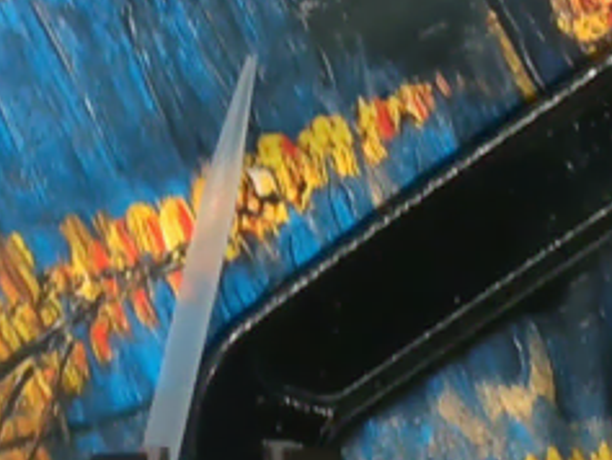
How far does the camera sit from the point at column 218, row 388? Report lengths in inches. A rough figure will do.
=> Approx. 13in
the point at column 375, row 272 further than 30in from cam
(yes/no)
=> No
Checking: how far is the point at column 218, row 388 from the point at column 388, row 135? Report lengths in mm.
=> Approx. 86mm
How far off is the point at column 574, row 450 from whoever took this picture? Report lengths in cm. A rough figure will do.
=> Approx. 37cm
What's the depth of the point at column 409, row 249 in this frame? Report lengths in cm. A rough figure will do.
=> Approx. 33cm
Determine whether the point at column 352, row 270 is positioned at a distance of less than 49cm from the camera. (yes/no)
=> Yes
